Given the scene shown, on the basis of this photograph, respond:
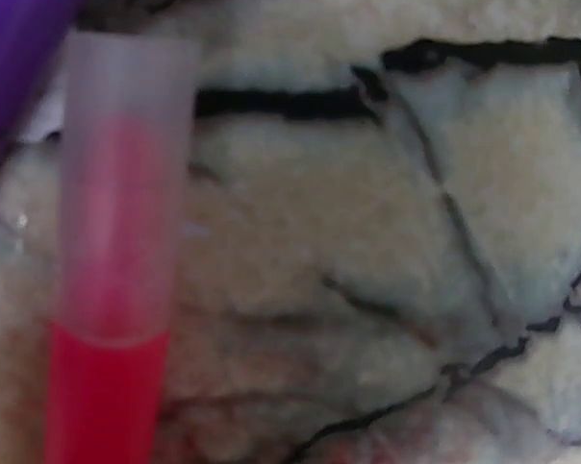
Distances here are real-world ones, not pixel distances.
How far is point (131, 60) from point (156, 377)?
0.041 metres

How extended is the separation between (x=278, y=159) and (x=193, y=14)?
22 mm

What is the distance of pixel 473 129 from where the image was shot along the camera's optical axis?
0.089 m

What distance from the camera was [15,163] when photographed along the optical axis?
7.8cm

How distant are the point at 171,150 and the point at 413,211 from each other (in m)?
0.037

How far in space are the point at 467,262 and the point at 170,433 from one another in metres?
0.052

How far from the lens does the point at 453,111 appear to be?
3.46 inches

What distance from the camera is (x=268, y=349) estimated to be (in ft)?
0.308

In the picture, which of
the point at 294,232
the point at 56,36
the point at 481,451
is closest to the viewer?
the point at 56,36

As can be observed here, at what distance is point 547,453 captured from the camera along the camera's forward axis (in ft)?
0.381

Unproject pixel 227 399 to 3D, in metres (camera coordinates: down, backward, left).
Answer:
(0.025, -0.095, 0.009)

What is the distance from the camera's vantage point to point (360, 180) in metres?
0.088

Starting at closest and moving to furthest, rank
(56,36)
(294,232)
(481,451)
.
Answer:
(56,36)
(294,232)
(481,451)

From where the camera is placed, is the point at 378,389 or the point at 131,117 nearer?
the point at 131,117

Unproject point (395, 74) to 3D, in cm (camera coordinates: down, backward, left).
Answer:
(-2.0, -8.4, -1.5)

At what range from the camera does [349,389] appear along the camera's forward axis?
99 mm

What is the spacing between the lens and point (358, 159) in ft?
0.286

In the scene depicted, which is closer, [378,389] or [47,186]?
[47,186]

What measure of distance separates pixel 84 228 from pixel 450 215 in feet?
0.171

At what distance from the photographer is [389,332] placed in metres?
0.097

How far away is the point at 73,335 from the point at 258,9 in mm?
47

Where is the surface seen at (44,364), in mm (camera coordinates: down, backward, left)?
(20, -88, 35)

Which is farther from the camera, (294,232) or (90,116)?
(294,232)
